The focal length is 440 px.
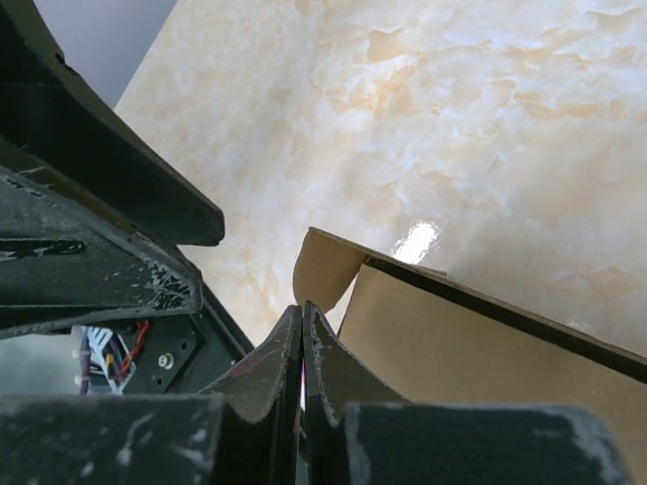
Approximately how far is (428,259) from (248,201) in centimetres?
17.1

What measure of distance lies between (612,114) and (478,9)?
12.0 cm

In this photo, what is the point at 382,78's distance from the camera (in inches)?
13.11

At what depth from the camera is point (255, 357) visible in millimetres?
98

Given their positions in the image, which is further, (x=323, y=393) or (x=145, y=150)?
(x=145, y=150)

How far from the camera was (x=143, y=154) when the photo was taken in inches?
6.06

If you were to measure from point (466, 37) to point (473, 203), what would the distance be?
0.397ft

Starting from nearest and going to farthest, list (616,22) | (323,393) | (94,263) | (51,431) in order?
(51,431) → (323,393) → (94,263) → (616,22)

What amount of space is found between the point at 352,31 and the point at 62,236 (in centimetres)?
31.6

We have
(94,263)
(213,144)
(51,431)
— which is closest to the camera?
(51,431)

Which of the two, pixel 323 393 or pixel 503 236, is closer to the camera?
pixel 323 393

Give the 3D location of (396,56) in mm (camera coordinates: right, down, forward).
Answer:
(54, -139, 331)

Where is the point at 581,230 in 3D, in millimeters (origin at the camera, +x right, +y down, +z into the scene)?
(137, -6, 234)

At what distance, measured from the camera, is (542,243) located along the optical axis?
0.798 ft

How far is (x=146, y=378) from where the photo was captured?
0.379 metres

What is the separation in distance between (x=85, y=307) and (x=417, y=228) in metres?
0.210

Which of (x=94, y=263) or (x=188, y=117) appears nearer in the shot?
(x=94, y=263)

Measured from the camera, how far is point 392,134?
31.5 cm

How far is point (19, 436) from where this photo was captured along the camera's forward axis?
3.1 cm

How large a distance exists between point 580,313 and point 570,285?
0.050ft

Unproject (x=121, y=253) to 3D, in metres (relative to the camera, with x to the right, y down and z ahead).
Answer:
(-0.054, 0.003, 0.116)

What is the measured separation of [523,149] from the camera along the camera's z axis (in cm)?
26.2

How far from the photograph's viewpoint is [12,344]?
0.536m
